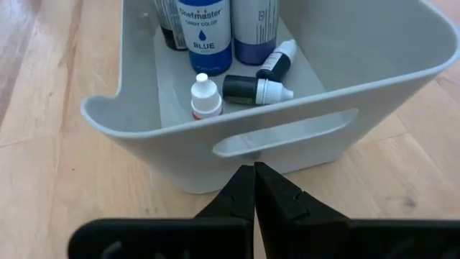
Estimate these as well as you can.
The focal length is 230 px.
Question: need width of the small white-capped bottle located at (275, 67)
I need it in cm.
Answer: about 1.7 cm

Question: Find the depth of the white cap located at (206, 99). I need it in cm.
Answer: about 12.8 cm

